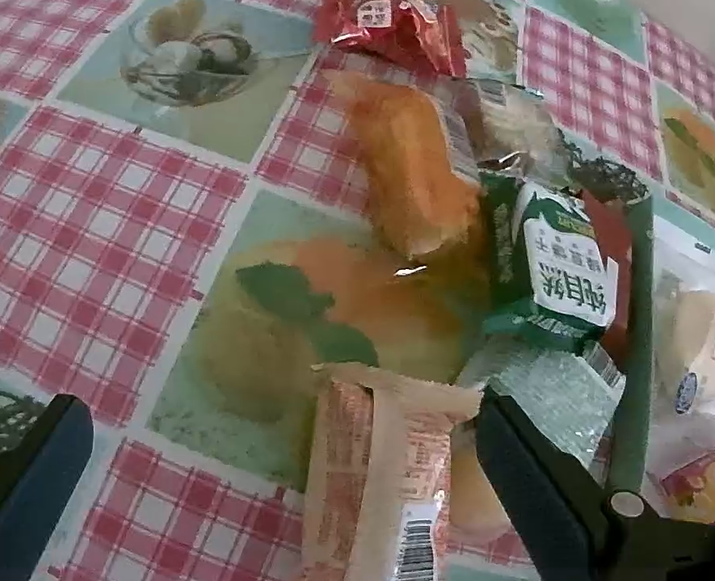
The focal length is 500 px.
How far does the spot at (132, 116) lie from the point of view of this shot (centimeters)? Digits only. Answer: 21.1
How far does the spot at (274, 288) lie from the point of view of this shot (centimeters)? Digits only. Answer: 19.6
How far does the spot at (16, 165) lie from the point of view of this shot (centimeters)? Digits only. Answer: 18.6
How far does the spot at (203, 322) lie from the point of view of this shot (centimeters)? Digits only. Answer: 18.4
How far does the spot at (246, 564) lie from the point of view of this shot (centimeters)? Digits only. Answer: 15.4
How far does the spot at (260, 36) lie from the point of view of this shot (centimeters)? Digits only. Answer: 25.1
